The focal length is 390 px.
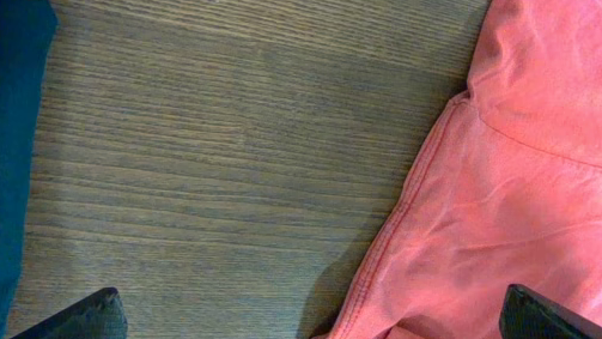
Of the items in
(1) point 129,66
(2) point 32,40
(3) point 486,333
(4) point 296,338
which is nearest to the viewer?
(2) point 32,40

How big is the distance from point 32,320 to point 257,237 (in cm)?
10.6

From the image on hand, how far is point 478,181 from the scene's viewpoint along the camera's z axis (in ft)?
0.739

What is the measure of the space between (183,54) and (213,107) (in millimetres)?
28

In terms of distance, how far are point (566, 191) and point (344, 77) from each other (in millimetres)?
166

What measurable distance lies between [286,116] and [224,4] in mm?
61

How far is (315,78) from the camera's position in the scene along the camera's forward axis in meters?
0.200

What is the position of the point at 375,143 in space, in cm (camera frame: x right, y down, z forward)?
(4.1, -1.4, 21.1)

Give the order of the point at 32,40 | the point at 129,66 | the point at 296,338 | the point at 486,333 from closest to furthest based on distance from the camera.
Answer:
the point at 32,40 → the point at 129,66 → the point at 296,338 → the point at 486,333

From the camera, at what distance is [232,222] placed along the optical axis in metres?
0.195

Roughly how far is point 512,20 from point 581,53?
0.188 feet

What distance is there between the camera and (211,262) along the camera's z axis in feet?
0.636

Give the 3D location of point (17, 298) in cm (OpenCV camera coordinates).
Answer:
(-12.5, 5.7, 17.5)

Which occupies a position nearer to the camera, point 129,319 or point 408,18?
point 129,319

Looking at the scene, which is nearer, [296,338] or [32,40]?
[32,40]

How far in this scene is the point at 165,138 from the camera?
0.606ft

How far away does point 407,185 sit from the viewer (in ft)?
0.704

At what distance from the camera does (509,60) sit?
22.0 cm

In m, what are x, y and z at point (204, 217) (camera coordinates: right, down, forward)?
(-0.047, 0.023, 0.192)

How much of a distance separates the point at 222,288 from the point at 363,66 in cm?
13.6

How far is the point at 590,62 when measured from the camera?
23.8 cm

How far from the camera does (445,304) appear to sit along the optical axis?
8.88 inches

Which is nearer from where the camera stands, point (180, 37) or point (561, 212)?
point (180, 37)
